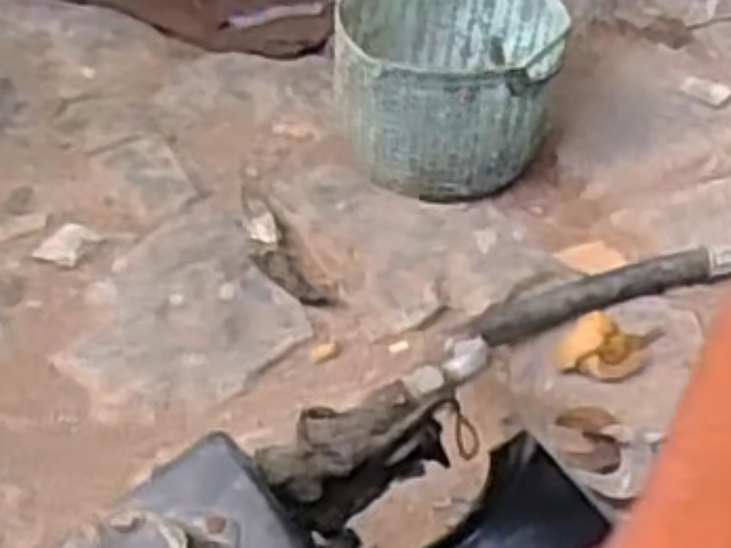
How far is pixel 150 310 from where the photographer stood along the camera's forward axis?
87.7cm

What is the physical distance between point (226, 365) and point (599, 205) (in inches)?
12.92

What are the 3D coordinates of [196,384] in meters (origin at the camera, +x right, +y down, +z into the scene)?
(-0.105, 0.070, 0.841)

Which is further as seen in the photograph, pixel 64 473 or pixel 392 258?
pixel 392 258

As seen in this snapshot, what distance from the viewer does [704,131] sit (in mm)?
1039

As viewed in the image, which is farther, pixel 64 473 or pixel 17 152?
pixel 17 152

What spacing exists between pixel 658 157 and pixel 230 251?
1.169 feet

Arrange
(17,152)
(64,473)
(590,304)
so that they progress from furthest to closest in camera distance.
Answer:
(17,152)
(590,304)
(64,473)

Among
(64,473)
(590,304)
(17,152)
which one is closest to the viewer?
(64,473)

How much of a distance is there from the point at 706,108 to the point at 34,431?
1.963 feet

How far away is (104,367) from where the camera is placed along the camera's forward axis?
852 millimetres

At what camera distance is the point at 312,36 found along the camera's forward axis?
1128 mm

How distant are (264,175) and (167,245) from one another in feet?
0.35

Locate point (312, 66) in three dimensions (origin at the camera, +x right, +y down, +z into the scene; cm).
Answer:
(-4.4, -17.8, 110.3)

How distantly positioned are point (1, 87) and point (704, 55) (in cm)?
61.1

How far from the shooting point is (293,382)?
0.85m

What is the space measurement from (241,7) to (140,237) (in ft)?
1.00

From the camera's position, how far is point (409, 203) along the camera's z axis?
3.164 feet

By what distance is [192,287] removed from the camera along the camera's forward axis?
0.89 m

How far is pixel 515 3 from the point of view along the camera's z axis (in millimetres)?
1022

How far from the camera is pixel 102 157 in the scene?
1.01m

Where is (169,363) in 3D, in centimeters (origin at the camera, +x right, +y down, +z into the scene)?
(-12.4, 5.7, 85.1)
